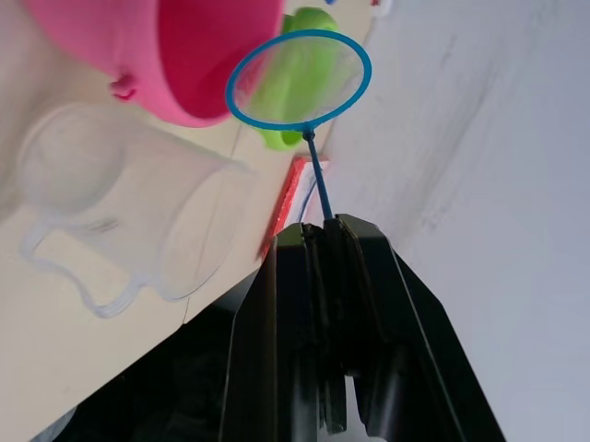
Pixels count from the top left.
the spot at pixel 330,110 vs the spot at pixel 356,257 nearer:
spot at pixel 356,257
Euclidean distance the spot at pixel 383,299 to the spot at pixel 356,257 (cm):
1.0
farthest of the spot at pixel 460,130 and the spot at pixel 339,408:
spot at pixel 460,130
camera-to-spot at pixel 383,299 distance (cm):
6.1
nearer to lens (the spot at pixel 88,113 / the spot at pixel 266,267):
spot at pixel 266,267
